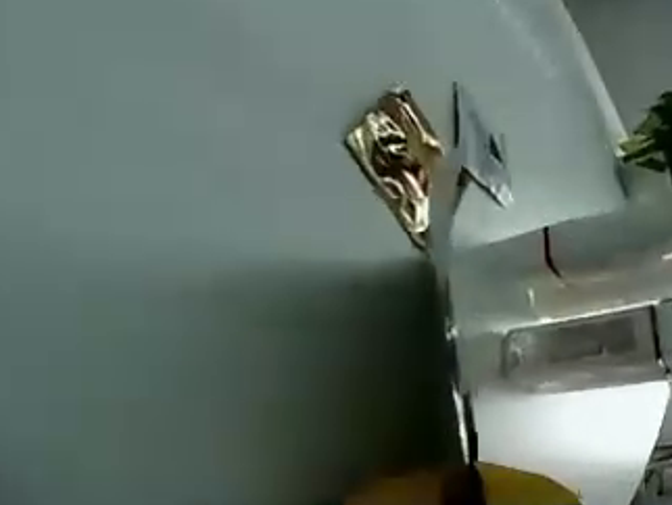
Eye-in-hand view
<question>depth from camera for the surface at (203, 245)
Report lengths in meters. A rough figure will do.</question>
<answer>roughly 0.11 m</answer>
<question>How far is the surface at (207, 284) from me, looking through this camera? Report lengths in meters. A rough figure will do.</question>
<answer>roughly 0.11 m</answer>
<question>Would you say the surface at (197, 376) or the surface at (531, 111) is farther from the camera?</question>
<answer>the surface at (531, 111)</answer>
<question>How far from the camera would you say the surface at (117, 170) is? Report lengths in meters. A rough figure will do.</question>
<answer>roughly 0.10 m</answer>
<question>If I'm looking through this camera, how far away is the surface at (458, 49)? Report lengths in meters. A rough figure will do.</question>
<answer>roughly 0.27 m</answer>
<question>Estimate how far the surface at (458, 49) lies from the surface at (531, 111) in the physical scene. Report lengths in meters. A rough figure will do.</question>
<answer>roughly 0.14 m</answer>
